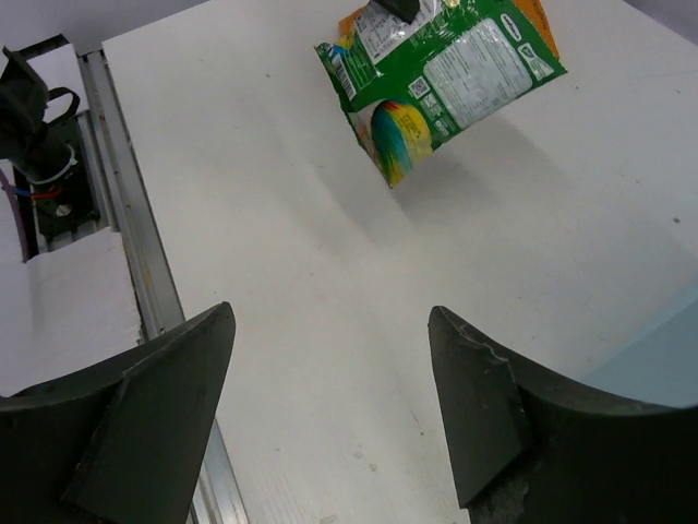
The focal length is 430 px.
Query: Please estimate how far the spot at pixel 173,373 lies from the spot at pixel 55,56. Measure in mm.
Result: Approx. 826 mm.
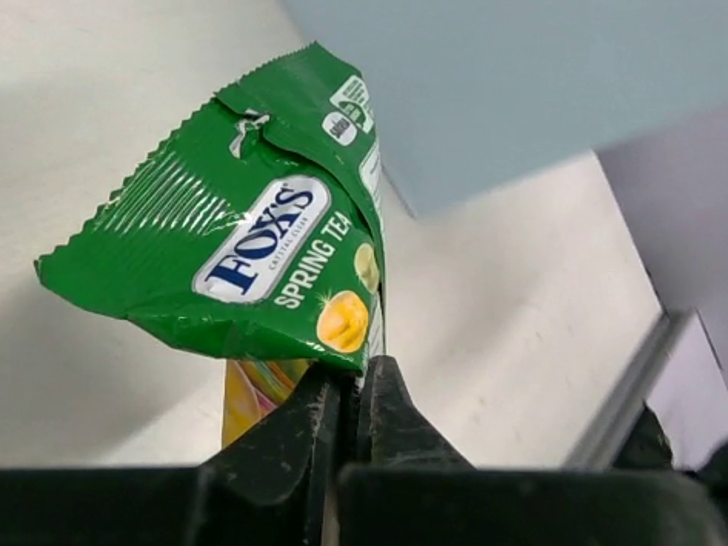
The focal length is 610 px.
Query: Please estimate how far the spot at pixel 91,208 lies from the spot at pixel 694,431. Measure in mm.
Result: Approx. 689 mm.
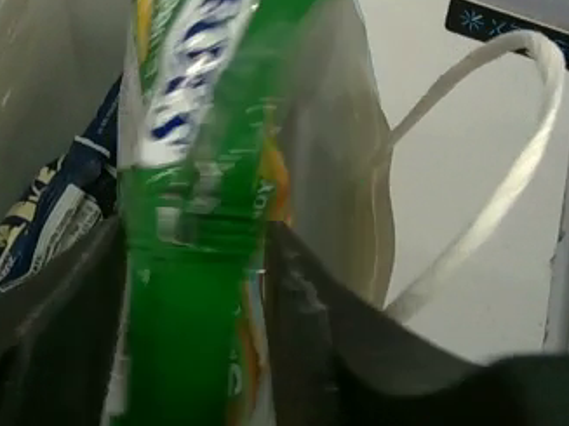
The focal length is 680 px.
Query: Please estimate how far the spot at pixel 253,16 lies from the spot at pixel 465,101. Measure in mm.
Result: Approx. 423 mm.
